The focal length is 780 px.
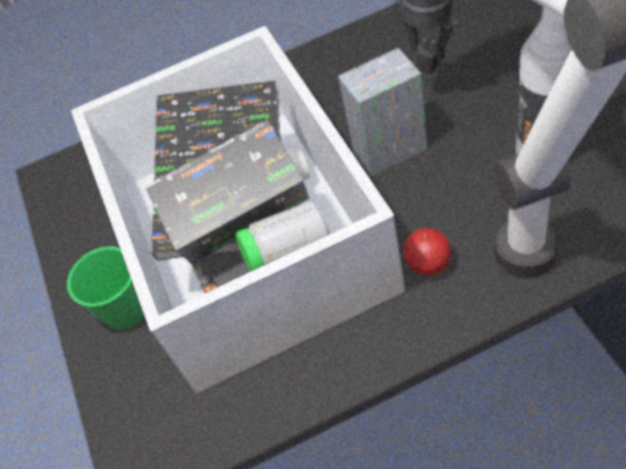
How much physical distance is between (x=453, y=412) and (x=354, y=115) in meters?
0.884

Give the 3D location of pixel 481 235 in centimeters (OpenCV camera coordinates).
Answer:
(22.8, 0.2, 105.2)

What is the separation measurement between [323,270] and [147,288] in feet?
0.669

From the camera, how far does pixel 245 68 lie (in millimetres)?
1146

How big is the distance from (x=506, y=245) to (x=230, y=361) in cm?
38.0

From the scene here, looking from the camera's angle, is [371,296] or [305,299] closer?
[305,299]

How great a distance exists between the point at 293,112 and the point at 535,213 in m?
0.406

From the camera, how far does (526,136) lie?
106.1cm

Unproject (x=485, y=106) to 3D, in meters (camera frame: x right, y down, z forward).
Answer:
(0.264, -0.197, 1.186)

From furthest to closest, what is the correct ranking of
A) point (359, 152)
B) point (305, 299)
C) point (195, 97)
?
point (359, 152) → point (195, 97) → point (305, 299)

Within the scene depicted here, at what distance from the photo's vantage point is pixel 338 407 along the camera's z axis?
0.946 metres

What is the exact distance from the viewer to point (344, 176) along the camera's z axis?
989mm

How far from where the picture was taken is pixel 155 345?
1042mm

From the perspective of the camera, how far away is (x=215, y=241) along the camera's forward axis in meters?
0.944

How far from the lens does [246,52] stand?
1126 mm

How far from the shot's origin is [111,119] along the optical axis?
1113mm

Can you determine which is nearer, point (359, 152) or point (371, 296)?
point (371, 296)
